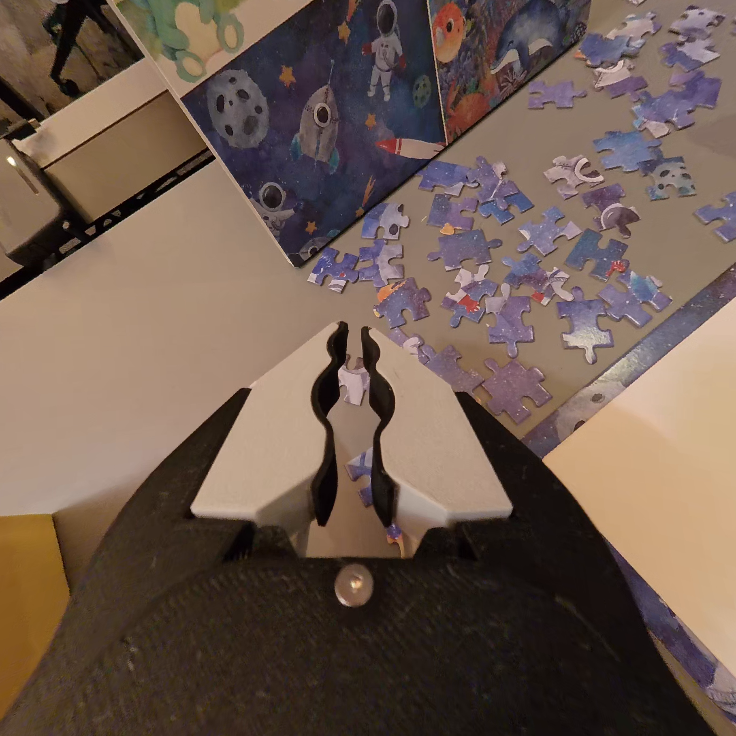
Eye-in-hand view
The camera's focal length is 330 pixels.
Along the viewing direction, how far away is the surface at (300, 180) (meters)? 0.201
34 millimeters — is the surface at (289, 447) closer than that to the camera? nope
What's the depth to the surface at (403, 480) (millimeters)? 71
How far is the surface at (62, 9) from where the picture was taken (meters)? 1.379
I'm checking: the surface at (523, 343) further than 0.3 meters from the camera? nope
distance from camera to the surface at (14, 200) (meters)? 0.263
